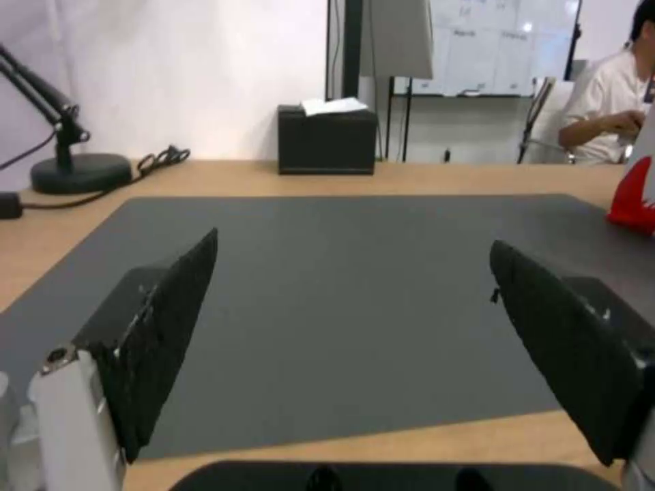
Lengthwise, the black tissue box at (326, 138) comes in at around 7.7 inches.
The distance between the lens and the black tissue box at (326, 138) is 25.3 inches.
